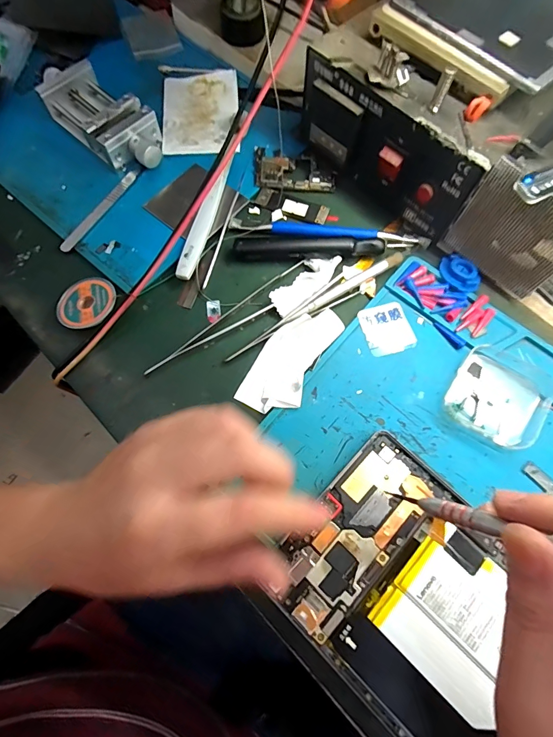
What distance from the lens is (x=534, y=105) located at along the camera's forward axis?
0.263 metres

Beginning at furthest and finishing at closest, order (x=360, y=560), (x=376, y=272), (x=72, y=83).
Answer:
(x=72, y=83)
(x=376, y=272)
(x=360, y=560)

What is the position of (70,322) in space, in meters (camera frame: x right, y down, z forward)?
(-0.154, -0.034, 0.284)

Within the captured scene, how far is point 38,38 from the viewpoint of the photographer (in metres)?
0.385

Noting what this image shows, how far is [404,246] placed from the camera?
31.7cm

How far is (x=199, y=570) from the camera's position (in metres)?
0.179

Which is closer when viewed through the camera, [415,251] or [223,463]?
[223,463]

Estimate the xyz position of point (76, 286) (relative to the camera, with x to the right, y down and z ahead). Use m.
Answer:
(-0.157, -0.064, 0.297)

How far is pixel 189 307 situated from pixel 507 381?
9.87 inches

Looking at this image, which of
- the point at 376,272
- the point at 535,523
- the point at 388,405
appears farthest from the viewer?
the point at 376,272

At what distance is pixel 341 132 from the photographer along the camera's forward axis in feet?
1.004

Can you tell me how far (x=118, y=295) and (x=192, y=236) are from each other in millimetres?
78

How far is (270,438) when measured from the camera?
26.7 cm

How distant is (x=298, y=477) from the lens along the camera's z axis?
258mm

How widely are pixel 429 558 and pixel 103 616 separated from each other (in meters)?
0.359

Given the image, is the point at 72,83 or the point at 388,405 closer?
the point at 388,405

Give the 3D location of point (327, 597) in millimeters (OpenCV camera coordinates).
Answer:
(31, 138, 229)

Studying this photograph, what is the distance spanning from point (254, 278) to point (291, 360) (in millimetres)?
81

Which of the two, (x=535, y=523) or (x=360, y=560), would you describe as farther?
(x=360, y=560)

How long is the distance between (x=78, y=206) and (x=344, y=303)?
0.244 meters

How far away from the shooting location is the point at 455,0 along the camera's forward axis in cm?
27.2

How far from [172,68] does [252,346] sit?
1.042 feet

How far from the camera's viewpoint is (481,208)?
0.910 feet
